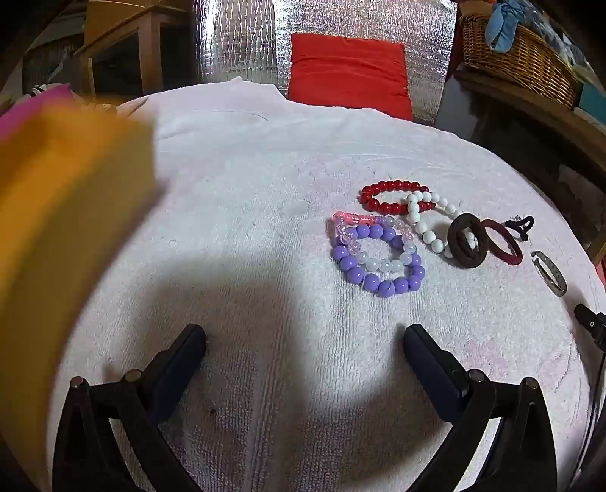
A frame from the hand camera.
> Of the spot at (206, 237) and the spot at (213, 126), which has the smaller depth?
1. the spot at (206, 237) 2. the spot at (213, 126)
1
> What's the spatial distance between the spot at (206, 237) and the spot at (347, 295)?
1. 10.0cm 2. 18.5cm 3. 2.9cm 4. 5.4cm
1
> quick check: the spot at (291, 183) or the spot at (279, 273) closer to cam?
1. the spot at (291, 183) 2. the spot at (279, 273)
2
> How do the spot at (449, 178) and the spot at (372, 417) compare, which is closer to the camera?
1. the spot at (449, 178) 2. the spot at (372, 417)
2
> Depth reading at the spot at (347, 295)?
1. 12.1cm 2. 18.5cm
1
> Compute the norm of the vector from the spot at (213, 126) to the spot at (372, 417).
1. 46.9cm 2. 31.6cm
1
